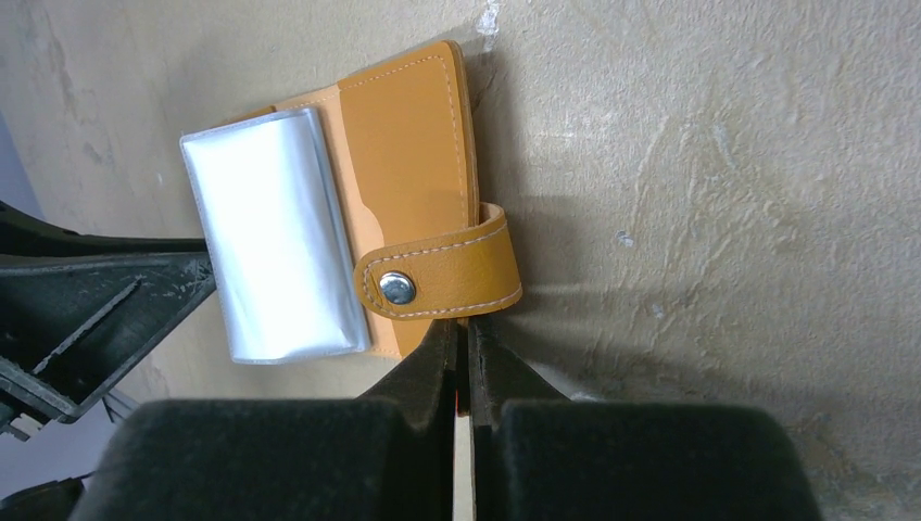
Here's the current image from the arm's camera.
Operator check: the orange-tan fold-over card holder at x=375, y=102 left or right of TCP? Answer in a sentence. Relative to my fingers, the orange-tan fold-over card holder is on my left.
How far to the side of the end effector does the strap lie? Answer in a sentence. Centering the tool tip on the strap calls for a sideways translation of 1 mm left.
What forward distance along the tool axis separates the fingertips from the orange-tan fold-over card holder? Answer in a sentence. To be level with the orange-tan fold-over card holder, the gripper must still advance 45 mm.
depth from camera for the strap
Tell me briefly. From the lens, the strap is about 117 mm away.
